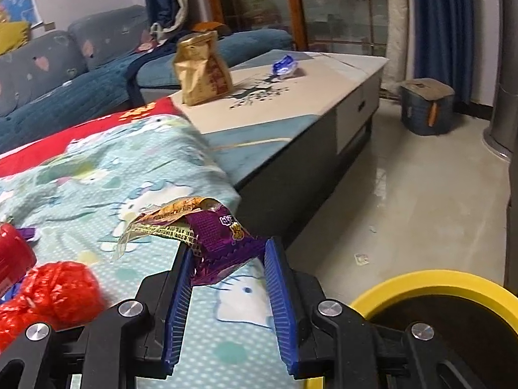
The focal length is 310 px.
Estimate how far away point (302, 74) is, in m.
1.21
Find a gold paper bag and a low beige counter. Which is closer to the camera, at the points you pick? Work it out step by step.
Gold paper bag: at (201, 69), depth ~ 103.4 cm
Low beige counter: at (306, 79), depth ~ 115.0 cm
Compare the depths: 103.4 < 115.0
Answer: gold paper bag
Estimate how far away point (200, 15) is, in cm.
257.7
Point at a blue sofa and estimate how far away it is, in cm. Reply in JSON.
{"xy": [24, 89], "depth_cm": 213.0}
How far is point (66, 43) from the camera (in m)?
2.38
